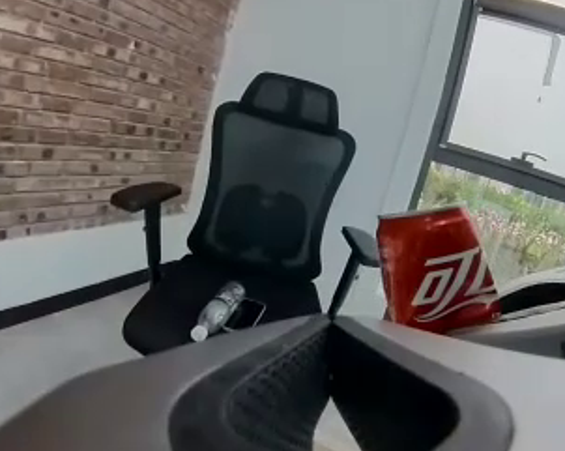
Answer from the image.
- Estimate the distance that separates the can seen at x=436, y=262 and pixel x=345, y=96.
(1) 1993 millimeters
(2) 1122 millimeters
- 2
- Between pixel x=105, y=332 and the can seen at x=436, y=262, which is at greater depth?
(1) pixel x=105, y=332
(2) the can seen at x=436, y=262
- 1
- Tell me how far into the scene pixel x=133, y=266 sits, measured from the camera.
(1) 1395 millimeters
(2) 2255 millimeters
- 1
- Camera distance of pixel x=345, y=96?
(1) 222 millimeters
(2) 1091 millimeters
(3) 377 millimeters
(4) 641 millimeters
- 2
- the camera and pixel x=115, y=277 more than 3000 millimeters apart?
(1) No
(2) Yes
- 1
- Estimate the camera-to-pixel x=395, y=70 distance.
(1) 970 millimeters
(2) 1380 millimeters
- 1
